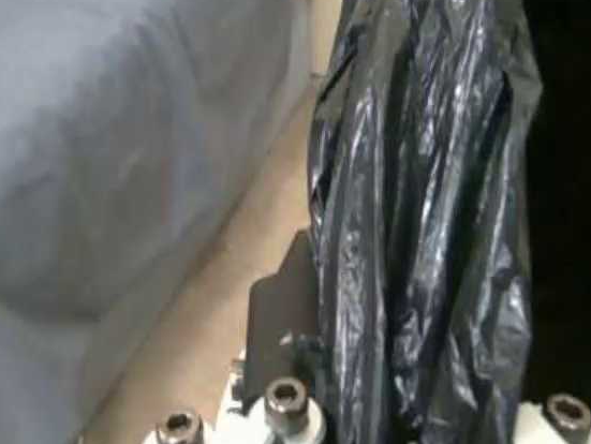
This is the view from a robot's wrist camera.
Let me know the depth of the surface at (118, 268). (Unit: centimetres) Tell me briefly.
In this image, the depth of the surface at (118, 268) is roughly 50.0 centimetres.

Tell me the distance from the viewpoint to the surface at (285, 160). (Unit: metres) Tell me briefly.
The camera sees the surface at (285, 160) at a depth of 0.852 metres.

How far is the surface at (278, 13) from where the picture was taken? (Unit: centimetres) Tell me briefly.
The surface at (278, 13) lies at roughly 74.3 centimetres from the camera.

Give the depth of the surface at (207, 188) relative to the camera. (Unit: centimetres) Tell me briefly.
In this image, the depth of the surface at (207, 188) is roughly 61.8 centimetres.

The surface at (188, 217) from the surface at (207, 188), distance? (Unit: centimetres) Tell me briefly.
The real-world distance between the surface at (188, 217) and the surface at (207, 188) is approximately 4.1 centimetres.

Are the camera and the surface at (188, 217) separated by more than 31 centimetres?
Yep

